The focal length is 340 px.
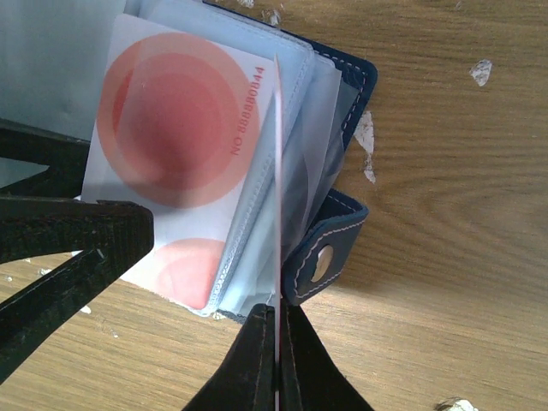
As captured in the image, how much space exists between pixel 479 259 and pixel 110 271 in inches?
4.42

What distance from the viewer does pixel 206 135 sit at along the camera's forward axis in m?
0.104

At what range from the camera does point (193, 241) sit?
0.114 meters

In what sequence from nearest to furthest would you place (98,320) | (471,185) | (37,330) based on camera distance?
(37,330) → (471,185) → (98,320)

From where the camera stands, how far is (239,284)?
118 mm

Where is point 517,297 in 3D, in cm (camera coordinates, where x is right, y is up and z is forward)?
(7.9, -3.0, 10.8)

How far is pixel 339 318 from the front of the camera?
4.91 inches

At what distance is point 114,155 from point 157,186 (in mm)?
18

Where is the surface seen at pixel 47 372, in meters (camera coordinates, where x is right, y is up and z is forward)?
(-0.117, -0.085, 0.170)

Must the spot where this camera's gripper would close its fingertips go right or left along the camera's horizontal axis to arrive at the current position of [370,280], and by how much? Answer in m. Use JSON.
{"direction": "right", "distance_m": 0.033}

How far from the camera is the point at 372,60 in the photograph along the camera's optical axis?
0.339 feet

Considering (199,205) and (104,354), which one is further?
(104,354)

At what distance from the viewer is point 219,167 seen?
4.17 inches

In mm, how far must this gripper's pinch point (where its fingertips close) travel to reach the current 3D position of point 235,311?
31

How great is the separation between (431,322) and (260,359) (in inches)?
3.11

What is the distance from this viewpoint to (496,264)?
10.7cm

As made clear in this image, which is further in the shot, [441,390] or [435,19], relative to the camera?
[441,390]

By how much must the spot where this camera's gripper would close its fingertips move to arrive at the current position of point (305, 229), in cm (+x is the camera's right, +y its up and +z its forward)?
(1.0, 2.5, 1.7)

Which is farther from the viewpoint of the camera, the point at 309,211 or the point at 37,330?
the point at 309,211

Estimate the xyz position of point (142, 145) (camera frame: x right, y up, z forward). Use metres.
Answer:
(-0.044, 0.020, 0.110)

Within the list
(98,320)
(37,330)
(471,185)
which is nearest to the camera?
(37,330)

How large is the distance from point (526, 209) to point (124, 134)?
13.0 cm

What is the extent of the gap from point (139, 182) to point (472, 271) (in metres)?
0.115

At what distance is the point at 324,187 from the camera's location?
0.367ft

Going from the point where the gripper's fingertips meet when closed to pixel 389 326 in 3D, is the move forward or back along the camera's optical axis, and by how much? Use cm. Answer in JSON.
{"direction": "forward", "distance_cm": 2.5}

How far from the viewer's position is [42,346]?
16.7cm

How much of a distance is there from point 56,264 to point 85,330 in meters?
0.034
